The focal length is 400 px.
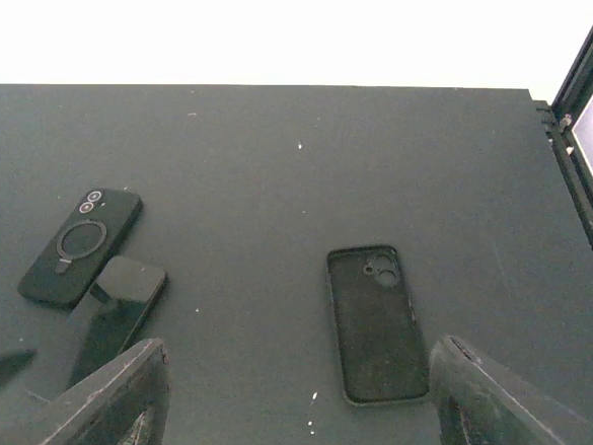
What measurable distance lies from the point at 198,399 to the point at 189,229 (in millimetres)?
185

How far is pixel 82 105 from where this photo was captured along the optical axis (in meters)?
0.614

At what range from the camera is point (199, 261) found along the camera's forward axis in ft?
1.364

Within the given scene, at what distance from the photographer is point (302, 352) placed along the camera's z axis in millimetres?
349

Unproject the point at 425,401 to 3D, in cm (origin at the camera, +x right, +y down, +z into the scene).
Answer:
(10.3, 14.3, 31.7)

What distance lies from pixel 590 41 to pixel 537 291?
0.343 metres

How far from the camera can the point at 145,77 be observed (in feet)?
2.077

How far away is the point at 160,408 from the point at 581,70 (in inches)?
24.53

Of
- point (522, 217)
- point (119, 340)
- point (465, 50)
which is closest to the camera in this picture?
point (119, 340)

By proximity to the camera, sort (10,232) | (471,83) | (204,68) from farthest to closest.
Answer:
(204,68)
(471,83)
(10,232)

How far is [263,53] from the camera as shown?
57.3cm

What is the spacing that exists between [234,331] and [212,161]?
23.7 cm

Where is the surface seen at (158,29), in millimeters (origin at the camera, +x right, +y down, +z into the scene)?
(-201, -280, 568)

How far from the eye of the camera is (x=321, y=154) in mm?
505

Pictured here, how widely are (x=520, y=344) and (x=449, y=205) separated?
160mm

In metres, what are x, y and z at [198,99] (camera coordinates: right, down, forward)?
(-0.150, -0.187, 0.599)

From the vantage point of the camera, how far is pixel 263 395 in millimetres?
328

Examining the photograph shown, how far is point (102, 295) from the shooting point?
39.5cm

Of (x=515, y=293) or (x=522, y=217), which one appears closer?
(x=515, y=293)

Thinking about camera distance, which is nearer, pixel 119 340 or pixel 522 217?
pixel 119 340

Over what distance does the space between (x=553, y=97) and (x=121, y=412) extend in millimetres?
665

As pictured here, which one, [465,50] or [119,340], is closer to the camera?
[119,340]

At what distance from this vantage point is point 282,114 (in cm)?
56.3
